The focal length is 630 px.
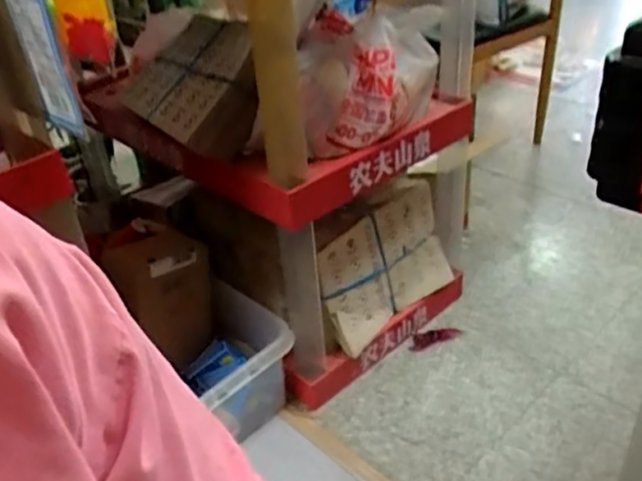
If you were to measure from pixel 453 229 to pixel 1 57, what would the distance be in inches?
37.28

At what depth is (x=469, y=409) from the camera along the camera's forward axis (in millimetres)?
1213

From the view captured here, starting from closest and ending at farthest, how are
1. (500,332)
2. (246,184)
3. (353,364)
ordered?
1. (246,184)
2. (353,364)
3. (500,332)

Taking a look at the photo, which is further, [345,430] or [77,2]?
[345,430]

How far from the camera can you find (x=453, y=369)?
4.270ft

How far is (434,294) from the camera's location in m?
1.377

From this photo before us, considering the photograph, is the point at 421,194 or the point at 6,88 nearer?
the point at 6,88

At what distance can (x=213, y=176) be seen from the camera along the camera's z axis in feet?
3.416

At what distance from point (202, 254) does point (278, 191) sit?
0.321 meters

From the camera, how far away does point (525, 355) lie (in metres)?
1.330

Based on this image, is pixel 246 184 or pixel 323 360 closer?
pixel 246 184

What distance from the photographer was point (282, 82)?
81.9 centimetres

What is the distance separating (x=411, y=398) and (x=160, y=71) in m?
0.770

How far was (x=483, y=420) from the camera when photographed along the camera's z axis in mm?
1190

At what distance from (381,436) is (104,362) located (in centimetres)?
98.7

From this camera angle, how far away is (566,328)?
1426mm

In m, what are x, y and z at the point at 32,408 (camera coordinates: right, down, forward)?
(-0.083, 0.048, 0.182)

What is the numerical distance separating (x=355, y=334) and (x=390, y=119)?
436 mm

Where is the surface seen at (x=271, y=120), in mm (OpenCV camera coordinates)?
(-67, -163, 858)

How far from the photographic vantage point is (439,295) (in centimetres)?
139.8

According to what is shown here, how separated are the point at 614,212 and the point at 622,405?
648 millimetres

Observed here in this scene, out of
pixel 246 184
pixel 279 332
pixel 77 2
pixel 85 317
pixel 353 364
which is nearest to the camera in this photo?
pixel 85 317

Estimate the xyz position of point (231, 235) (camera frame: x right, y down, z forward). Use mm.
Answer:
(-166, -8, 1184)
